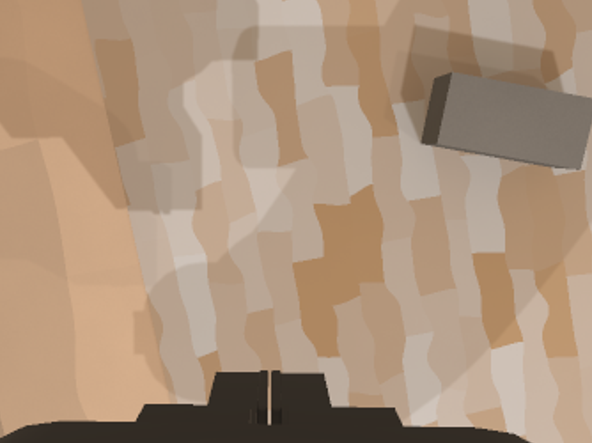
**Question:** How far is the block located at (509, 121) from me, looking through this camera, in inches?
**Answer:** 8.1 in

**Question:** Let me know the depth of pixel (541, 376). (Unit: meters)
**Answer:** 0.236 m

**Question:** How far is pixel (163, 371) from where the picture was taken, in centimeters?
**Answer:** 22.7 cm

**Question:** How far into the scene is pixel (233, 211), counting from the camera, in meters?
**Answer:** 0.222 m

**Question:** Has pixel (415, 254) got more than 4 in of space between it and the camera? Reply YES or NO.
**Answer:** YES

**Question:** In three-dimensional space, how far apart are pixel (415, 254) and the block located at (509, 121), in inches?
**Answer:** 2.1 in

